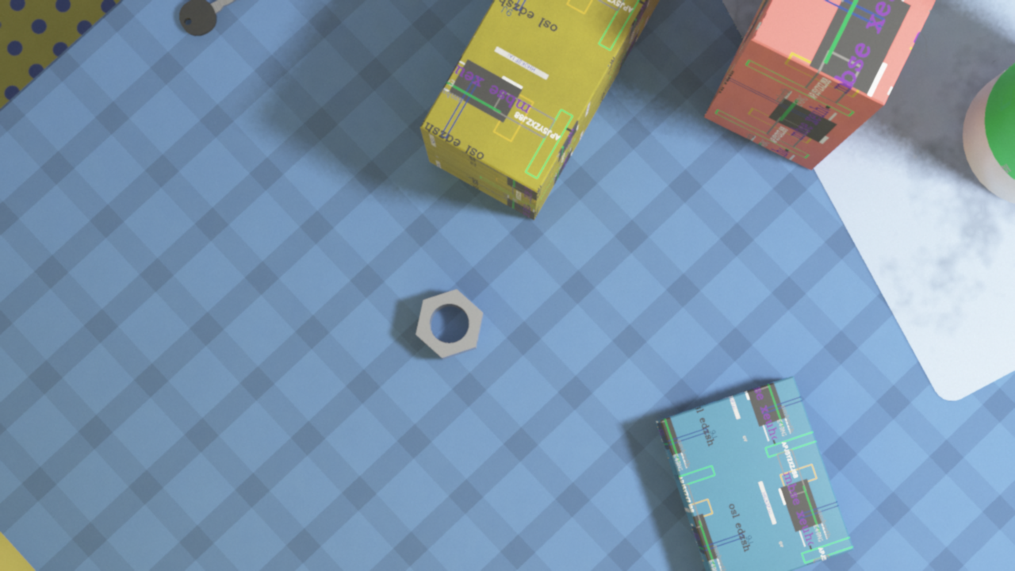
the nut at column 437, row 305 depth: 33.2 inches
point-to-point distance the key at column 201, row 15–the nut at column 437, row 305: 8.1 inches
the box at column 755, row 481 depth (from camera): 32.4 inches
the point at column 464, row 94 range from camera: 30.4 inches
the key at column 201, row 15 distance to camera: 34.3 inches
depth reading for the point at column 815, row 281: 33.9 inches
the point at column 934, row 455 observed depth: 33.6 inches
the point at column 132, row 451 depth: 33.6 inches
